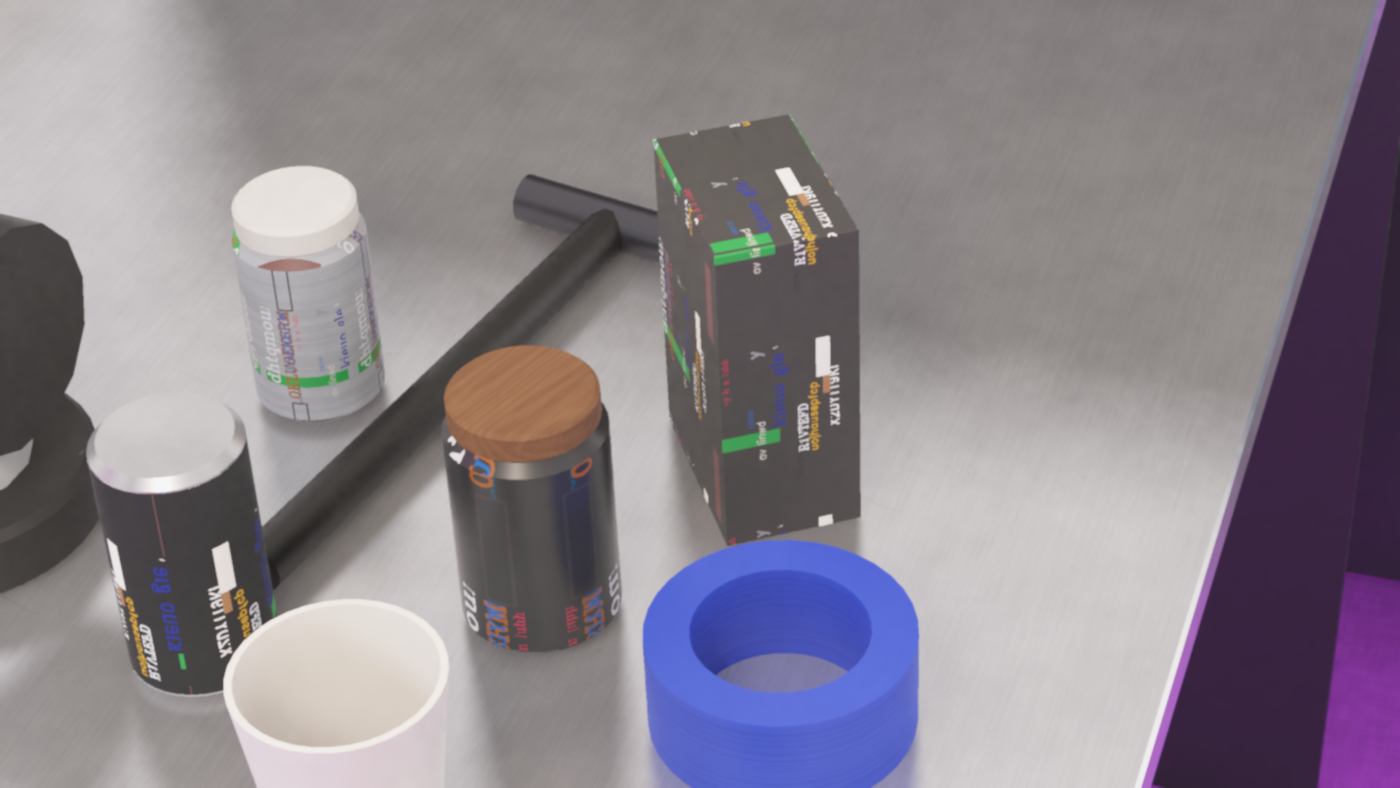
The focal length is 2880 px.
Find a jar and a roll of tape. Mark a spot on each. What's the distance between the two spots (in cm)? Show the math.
Jar: at (307, 294), depth ≈ 134.8 cm
Roll of tape: at (775, 618), depth ≈ 124.5 cm
Gap across the image ≈ 25.9 cm
Depth gap = 134.8 - 124.5 = 10.3 cm
Distance = √(gap across the image² + depth gap²) = √(25.9² + 10.3²) = 27.9 cm
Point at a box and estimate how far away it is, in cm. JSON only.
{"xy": [760, 327], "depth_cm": 124.6}
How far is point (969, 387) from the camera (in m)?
1.403
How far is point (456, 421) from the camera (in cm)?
119.9
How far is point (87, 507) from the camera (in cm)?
132.8
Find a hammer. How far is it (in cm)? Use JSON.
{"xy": [504, 325], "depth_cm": 141.8}
